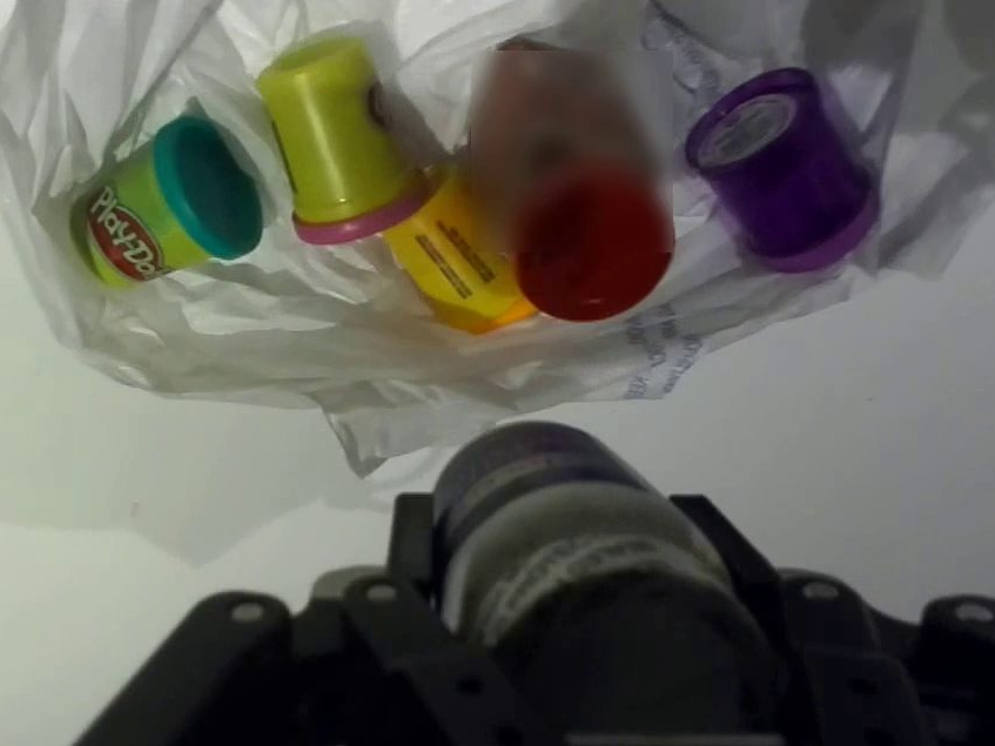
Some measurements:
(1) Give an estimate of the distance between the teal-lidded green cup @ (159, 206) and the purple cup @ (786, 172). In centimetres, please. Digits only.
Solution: 21.4
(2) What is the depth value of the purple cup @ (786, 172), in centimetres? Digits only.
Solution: 29.7
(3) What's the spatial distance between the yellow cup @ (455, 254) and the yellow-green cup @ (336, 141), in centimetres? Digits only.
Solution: 5.9
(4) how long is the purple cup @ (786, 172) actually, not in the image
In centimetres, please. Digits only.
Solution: 6.3
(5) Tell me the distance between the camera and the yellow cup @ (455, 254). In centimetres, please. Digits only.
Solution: 30.6
